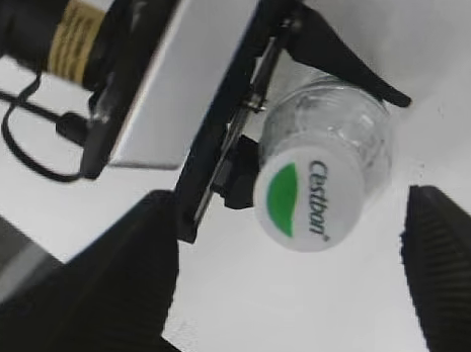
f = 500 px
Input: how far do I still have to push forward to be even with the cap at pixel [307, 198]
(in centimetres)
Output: 1.8
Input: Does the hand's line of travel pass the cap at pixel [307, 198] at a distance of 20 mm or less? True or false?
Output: True.
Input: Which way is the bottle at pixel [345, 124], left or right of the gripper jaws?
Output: right
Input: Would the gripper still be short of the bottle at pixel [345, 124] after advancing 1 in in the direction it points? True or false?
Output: True.
